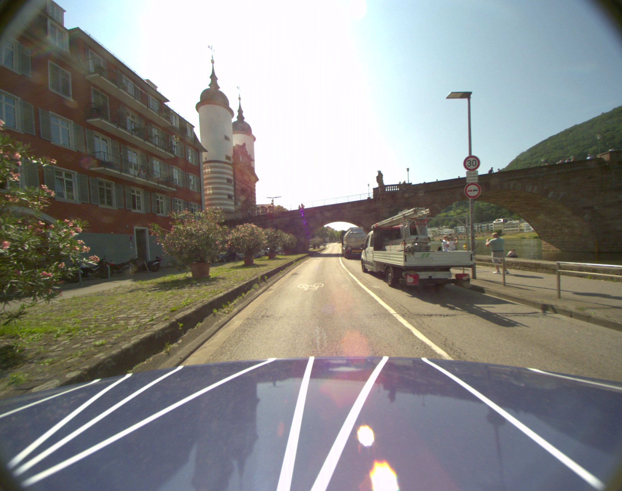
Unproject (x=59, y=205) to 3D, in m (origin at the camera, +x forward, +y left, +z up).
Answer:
(14.84, 17.16, 2.86)

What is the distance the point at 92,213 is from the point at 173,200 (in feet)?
27.9

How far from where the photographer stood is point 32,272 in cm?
286

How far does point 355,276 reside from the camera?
39.3 ft

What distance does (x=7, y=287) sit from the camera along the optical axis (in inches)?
94.5

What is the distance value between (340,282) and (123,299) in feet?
25.2

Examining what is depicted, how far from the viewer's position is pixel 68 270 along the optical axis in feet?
9.68

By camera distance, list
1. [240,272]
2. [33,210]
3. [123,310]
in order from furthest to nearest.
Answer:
[240,272] > [123,310] > [33,210]

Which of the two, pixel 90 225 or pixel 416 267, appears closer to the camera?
pixel 416 267

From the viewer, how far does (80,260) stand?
311 cm

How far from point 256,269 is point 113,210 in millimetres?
15148

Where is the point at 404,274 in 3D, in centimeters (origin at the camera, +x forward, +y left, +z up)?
(639, -269, -78)

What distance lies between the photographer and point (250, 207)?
136ft

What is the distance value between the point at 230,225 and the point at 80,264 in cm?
3256

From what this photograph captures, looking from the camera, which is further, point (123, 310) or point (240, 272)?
point (240, 272)

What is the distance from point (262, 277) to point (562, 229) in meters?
45.2

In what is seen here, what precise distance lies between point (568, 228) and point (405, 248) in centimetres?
4119

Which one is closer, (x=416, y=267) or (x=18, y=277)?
(x=18, y=277)

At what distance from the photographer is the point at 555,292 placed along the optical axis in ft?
20.7

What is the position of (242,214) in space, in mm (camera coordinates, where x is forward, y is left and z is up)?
(36978, 11868, 5619)

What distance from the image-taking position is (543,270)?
867cm

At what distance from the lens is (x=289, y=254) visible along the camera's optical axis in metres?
28.6

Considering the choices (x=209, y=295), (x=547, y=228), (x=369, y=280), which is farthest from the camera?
(x=547, y=228)
